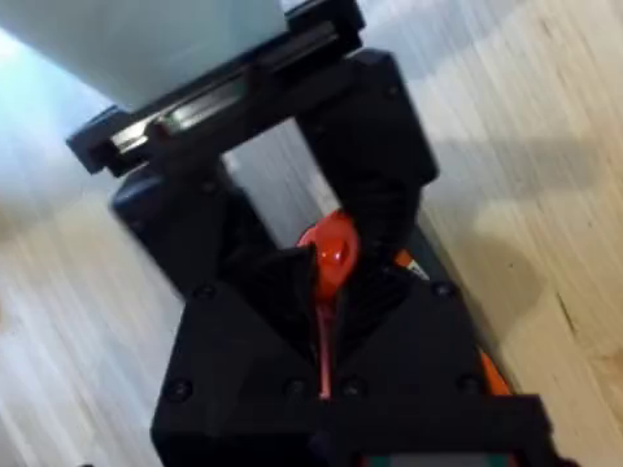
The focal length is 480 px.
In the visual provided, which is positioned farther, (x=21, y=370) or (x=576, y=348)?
(x=21, y=370)

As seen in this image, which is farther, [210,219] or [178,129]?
[210,219]

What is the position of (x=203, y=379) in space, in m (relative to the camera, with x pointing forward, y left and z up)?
(0.139, 0.031, -0.043)

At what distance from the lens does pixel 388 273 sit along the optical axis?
17.7 cm

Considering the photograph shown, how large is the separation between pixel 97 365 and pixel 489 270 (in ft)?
0.938

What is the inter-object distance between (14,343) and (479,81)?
1.237 feet

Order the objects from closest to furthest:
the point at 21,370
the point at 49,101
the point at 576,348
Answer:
1. the point at 576,348
2. the point at 49,101
3. the point at 21,370

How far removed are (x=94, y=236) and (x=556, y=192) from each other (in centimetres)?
31.0

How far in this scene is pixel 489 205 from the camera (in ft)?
0.972

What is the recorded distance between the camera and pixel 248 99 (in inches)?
5.89

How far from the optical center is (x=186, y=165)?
0.158 metres

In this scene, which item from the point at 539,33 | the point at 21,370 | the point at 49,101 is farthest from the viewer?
the point at 21,370

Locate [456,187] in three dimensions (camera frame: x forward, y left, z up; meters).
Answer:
(0.298, -0.091, 0.029)

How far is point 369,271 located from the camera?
180mm

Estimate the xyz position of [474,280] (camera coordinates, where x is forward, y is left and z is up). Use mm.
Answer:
(305, -105, -31)

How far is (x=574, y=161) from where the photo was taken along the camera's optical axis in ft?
0.937

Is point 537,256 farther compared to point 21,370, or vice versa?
point 21,370

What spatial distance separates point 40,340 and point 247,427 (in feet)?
1.000

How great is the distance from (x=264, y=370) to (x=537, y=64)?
0.819 ft

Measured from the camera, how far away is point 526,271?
0.299 metres

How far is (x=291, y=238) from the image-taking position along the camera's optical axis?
319 millimetres

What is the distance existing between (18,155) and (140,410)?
20.4 cm

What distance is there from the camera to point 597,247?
11.45 inches
